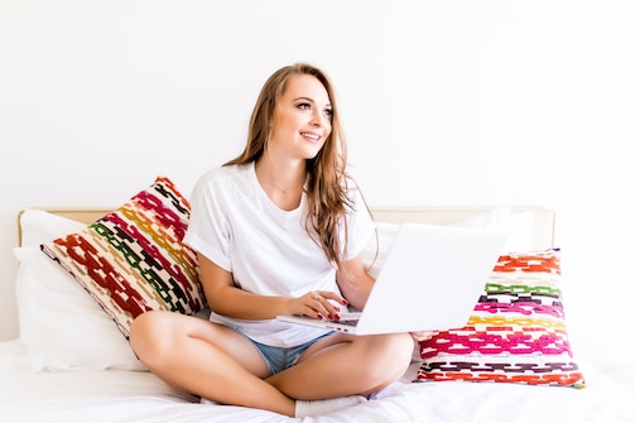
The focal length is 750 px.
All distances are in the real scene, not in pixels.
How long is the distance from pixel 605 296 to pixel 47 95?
1796 mm

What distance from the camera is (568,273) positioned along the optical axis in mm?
2346

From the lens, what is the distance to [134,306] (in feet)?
5.79

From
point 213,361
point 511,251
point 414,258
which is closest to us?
point 414,258

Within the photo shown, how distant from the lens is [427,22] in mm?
2255

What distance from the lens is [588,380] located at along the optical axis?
1733 millimetres

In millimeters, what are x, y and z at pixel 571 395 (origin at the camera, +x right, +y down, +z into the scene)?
(530, 385, 1570)

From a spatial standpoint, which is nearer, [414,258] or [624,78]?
[414,258]

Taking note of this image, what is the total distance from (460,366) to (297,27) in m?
1.11

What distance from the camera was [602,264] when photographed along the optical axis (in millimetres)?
2350

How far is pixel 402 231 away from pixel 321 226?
0.51 m

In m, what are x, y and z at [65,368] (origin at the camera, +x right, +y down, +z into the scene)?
(-0.58, 0.36, 1.72)

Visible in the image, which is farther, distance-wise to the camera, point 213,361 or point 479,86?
point 479,86

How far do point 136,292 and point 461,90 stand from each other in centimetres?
114

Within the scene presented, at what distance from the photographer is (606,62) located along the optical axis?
230 cm

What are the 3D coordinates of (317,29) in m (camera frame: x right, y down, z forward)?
(0.00, -0.53, 2.23)

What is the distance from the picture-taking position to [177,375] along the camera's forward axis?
1496mm

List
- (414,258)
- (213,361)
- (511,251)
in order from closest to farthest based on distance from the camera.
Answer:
1. (414,258)
2. (213,361)
3. (511,251)

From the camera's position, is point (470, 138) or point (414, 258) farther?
point (470, 138)

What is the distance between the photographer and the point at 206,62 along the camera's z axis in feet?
7.27

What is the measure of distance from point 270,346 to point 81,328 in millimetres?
465

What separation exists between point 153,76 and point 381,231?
2.66 ft

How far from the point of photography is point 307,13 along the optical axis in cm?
223
